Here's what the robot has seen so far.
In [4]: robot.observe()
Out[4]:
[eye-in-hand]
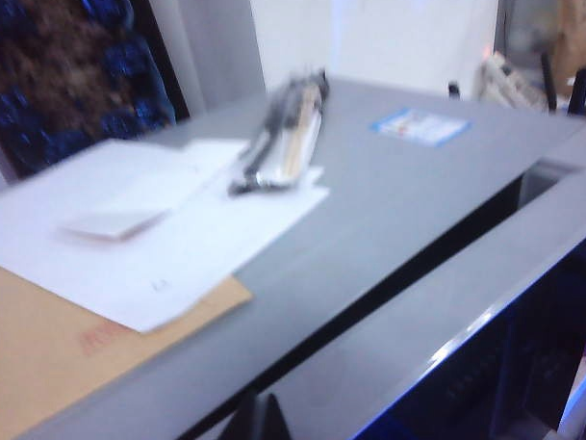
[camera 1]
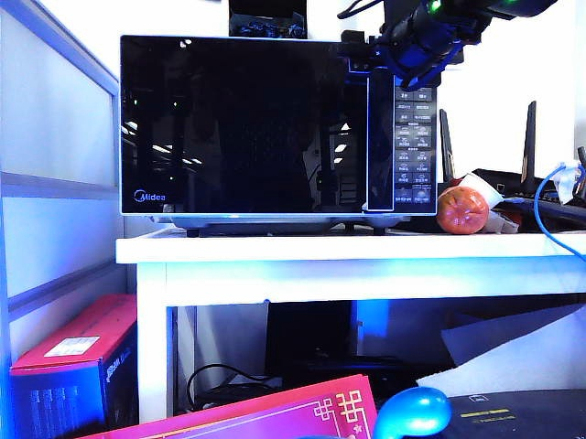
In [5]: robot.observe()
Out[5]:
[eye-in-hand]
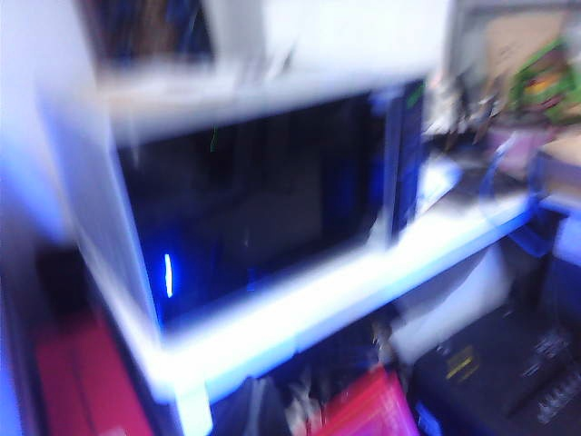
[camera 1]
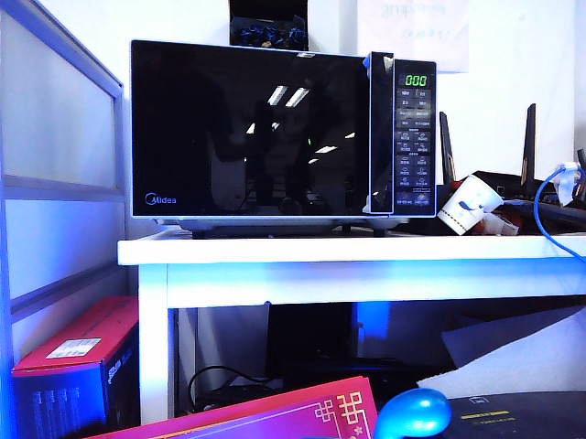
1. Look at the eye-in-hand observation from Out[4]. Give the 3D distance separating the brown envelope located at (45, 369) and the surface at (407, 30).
Approximately 74.6 centimetres.
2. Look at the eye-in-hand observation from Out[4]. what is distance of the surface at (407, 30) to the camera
Approximately 74.6 centimetres.
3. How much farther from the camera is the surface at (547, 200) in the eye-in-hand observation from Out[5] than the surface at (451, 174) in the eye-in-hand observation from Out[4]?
52.5 centimetres.
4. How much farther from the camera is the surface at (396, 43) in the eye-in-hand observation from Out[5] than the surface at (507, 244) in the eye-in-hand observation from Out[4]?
90.5 centimetres.
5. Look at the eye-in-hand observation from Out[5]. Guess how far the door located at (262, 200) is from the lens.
Approximately 45.9 centimetres.
